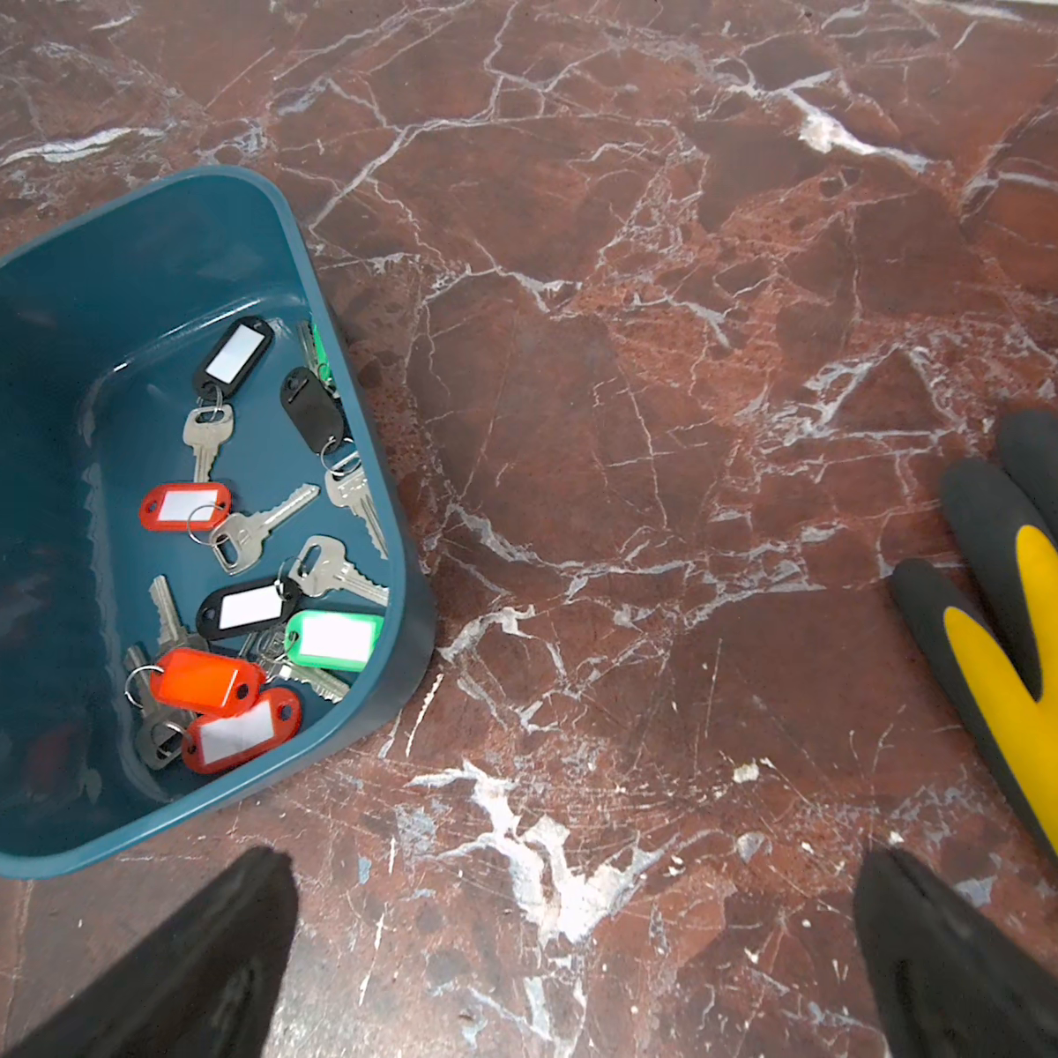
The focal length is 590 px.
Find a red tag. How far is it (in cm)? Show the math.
Position in the image: (225, 740)
Opposite edges: (184, 756), (301, 707)
Size in pixels = √((301 − 184)² + (756 − 707)²) = 127 px
Real size ≈ 5.1 cm
Distance from the camera = focal length × real size / size in pixels = 590 × 5.1 / 127 = 23.7 cm
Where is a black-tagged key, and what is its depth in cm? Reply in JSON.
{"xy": [313, 409], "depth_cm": 28.5}
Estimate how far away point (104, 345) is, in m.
0.303
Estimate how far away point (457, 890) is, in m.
0.218
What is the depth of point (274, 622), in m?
0.252
